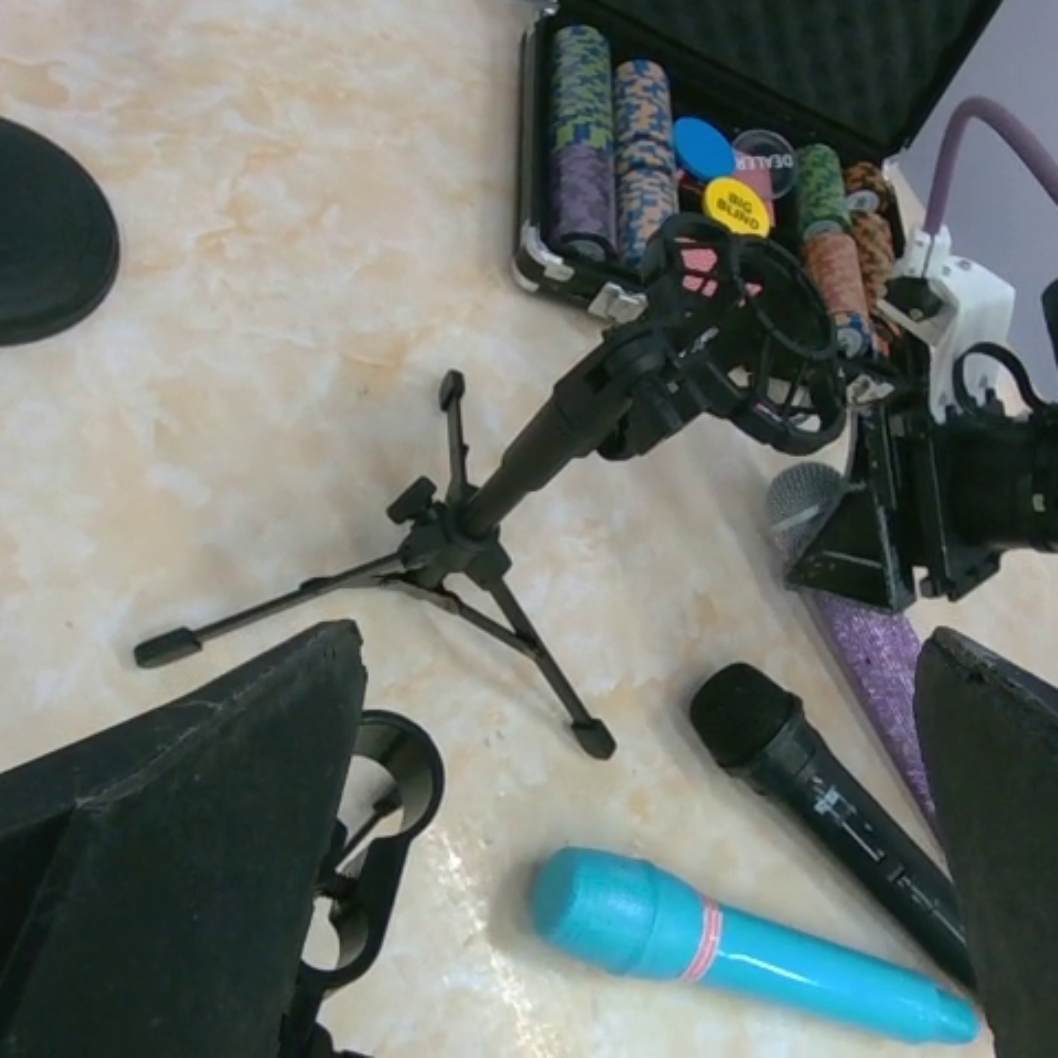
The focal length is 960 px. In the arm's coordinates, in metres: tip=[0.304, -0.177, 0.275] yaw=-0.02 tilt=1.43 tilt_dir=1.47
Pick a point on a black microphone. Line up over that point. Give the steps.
Black microphone: pixel (759, 737)
Spot straight below the gripper: (286, 904)
Offset right in the image ~ 0.186 m
Offset up in the image ~ 0.082 m
Image right, in the arm's axes = (cos(yaw), sin(yaw)) = (cos(-0.02), sin(-0.02)) = (1.000, -0.020)
Image up, in the arm's axes = (-sin(yaw), cos(yaw)) = (0.020, 1.000)
Move = offset right * image right + offset up * image up = 0.186 * (1.000, -0.020) + 0.082 * (0.020, 1.000) = (0.188, 0.078) m
New position = tip + move = (0.304, -0.177) + (0.188, 0.078) = (0.492, -0.099) m
Distance to move = sqrt(0.188**2 + 0.078**2) = 0.204 m
Lined up to begin with (within 0.02 m)? 0.204 >= 0.02, so no
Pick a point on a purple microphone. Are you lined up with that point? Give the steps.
Purple microphone: pixel (876, 640)
Spot straight below the gripper: (286, 904)
Offset right in the image ~ 0.276 m
Offset up in the image ~ 0.154 m
Image right, in the arm's axes = (cos(yaw), sin(yaw)) = (cos(-0.02), sin(-0.02)) = (1.000, -0.020)
Image up, in the arm's axes = (-sin(yaw), cos(yaw)) = (0.020, 1.000)
Move = offset right * image right + offset up * image up = 0.276 * (1.000, -0.020) + 0.154 * (0.020, 1.000) = (0.279, 0.148) m
New position = tip + move = (0.304, -0.177) + (0.279, 0.148) = (0.583, -0.029) m
Distance to move = sqrt(0.279**2 + 0.148**2) = 0.316 m
Lined up (within 0.02 m)? 0.316 >= 0.02, so no
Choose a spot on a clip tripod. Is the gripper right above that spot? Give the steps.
Clip tripod: pixel (732, 325)
Spot straight below the gripper: (286, 904)
Offset right in the image ~ 0.078 m
Offset up in the image ~ 0.162 m
Image right, in the arm's axes = (cos(yaw), sin(yaw)) = (cos(-0.02), sin(-0.02)) = (1.000, -0.020)
Image up, in the arm's axes = (-sin(yaw), cos(yaw)) = (0.020, 1.000)
Move = offset right * image right + offset up * image up = 0.078 * (1.000, -0.020) + 0.162 * (0.020, 1.000) = (0.081, 0.160) m
New position = tip + move = (0.304, -0.177) + (0.081, 0.160) = (0.385, -0.017) m
Distance to move = sqrt(0.081**2 + 0.160**2) = 0.179 m
Lined up (within 0.02 m)? 0.179 >= 0.02, so no
